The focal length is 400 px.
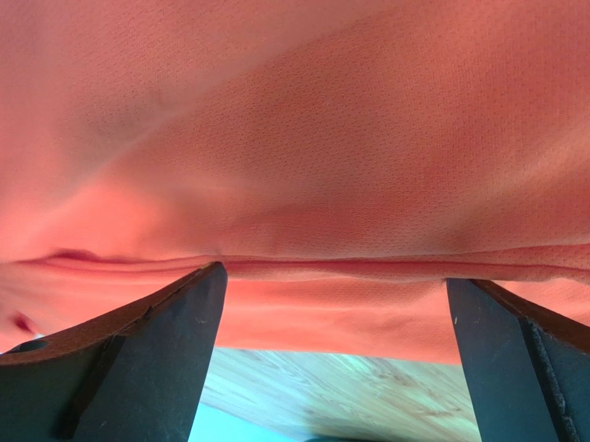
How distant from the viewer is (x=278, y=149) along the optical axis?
4.60 inches

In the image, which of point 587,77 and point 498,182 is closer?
point 587,77

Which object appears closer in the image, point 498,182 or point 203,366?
point 498,182

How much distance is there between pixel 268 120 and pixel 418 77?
42 mm

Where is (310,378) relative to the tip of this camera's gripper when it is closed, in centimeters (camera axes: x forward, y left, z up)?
(18.8, 0.2, -11.3)

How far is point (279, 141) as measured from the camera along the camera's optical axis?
0.376 feet

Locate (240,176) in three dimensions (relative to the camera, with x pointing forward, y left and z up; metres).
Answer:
(0.130, 0.017, 0.014)

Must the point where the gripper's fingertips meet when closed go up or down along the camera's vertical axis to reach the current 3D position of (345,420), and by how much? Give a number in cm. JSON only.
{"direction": "down", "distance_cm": 21.3}

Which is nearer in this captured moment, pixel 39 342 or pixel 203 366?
pixel 39 342

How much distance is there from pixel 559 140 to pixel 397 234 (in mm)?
51

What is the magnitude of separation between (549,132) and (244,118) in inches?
3.06

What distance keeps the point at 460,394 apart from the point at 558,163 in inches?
9.01

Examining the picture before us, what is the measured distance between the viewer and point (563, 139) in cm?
8.5

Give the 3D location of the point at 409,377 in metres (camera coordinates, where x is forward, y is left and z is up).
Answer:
(0.265, -0.079, -0.107)

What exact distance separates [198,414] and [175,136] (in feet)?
2.002

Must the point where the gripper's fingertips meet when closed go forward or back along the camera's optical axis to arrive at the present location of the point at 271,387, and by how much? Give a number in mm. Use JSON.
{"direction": "forward", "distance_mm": 254}

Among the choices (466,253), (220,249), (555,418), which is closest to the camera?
(555,418)

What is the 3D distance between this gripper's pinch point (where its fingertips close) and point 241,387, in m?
0.345

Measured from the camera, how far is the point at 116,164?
0.146 metres

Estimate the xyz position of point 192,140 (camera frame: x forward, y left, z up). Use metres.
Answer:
(0.125, 0.031, 0.025)

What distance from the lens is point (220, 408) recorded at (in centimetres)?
62.1

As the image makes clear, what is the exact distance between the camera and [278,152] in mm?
118

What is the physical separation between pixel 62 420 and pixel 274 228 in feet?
0.287

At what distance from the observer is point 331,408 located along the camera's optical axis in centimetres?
41.7

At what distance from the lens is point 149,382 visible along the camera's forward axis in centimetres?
9.4

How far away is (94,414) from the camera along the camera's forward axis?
2.93 inches

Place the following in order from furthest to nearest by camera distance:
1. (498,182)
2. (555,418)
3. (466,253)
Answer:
1. (466,253)
2. (498,182)
3. (555,418)
